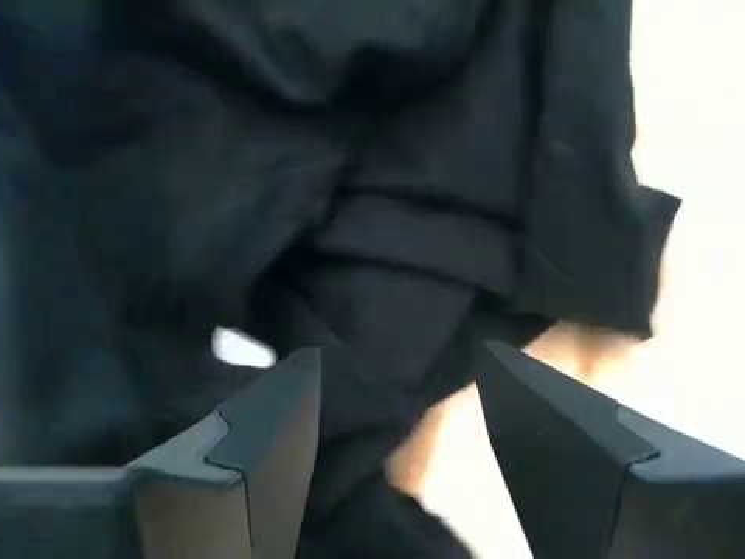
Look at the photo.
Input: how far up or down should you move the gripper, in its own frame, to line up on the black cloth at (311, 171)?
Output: 1.2 inches up.
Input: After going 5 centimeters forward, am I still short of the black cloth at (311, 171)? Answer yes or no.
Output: Yes.
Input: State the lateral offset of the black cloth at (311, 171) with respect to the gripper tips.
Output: 1.0 inches to the left.
